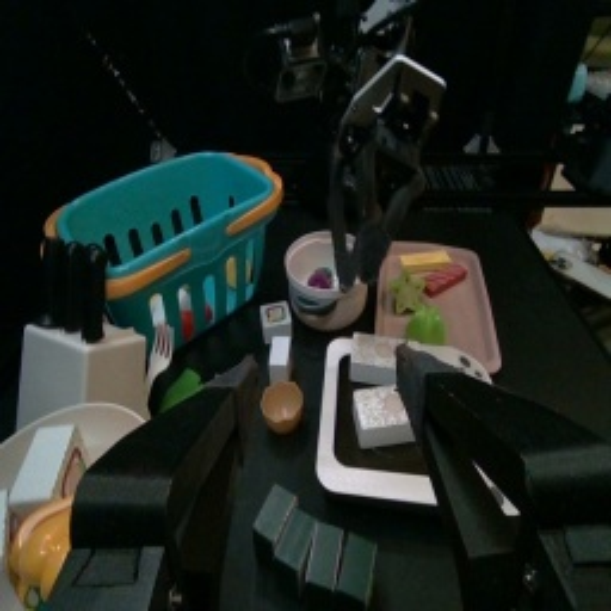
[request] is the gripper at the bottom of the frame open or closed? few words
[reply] Open, jaws apart
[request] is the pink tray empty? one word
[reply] No
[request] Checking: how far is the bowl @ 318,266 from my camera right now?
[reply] Around 0.523 metres.
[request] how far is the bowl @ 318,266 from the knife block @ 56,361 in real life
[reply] Around 0.327 metres.
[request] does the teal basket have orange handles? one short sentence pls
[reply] Yes, the teal basket has orange handles.
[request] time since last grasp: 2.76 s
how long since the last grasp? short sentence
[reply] The last grasp was 2.76 s ago.
